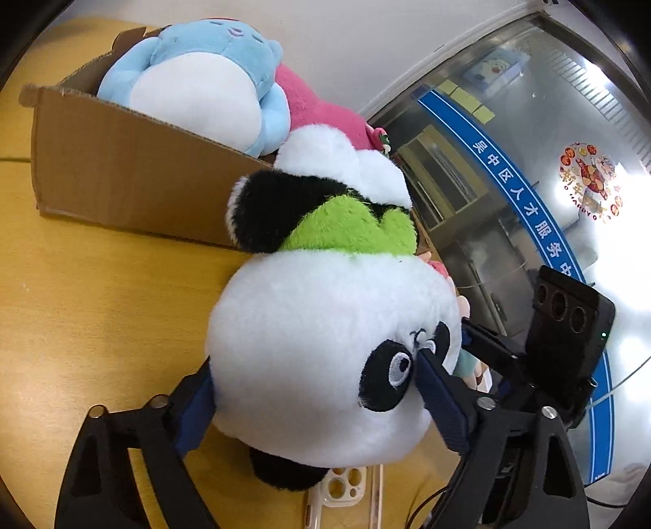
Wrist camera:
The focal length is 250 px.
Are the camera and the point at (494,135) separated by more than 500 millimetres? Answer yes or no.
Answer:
yes
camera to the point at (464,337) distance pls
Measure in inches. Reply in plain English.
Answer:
The range from the camera to the point at (464,337) is 7.3 inches.
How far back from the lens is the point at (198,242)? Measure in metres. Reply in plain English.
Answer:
The point at (198,242) lies at roughly 0.185 metres from the camera.
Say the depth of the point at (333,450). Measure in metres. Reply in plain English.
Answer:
The point at (333,450) is at a depth of 0.084 metres.
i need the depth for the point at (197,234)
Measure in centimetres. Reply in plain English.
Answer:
From the viewpoint of this photo, the point at (197,234) is 17.4 centimetres away.
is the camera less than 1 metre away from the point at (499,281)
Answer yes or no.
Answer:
yes
